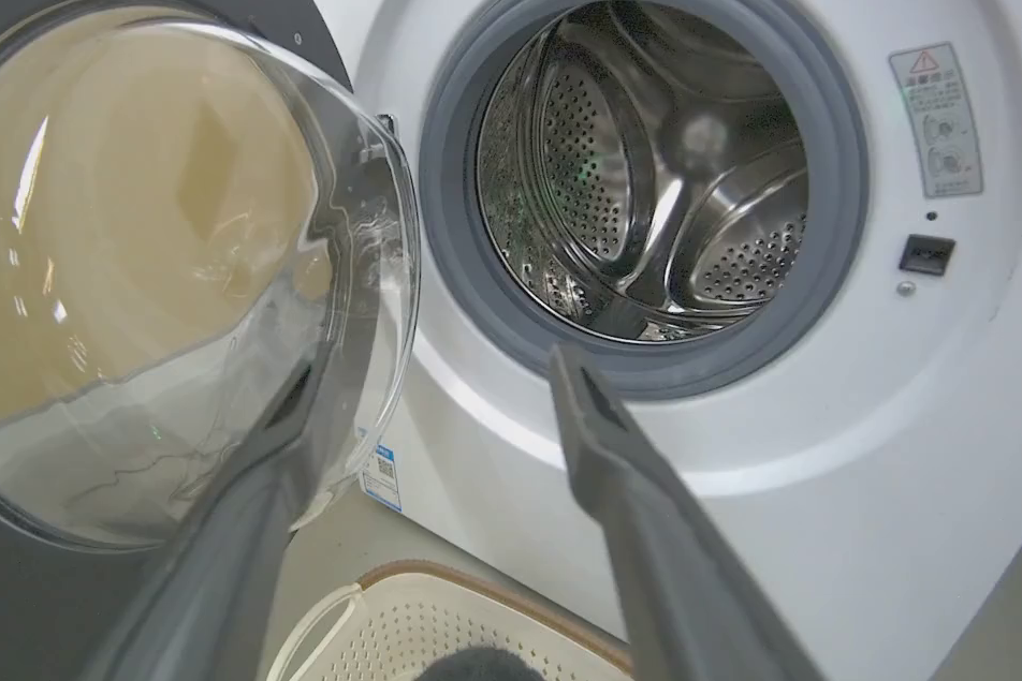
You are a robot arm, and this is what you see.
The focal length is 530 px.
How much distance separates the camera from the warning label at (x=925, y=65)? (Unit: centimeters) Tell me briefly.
The warning label at (x=925, y=65) has a depth from the camera of 25.9 cm.
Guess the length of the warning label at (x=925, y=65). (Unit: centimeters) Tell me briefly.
End to end, the warning label at (x=925, y=65) spans about 7.9 cm.
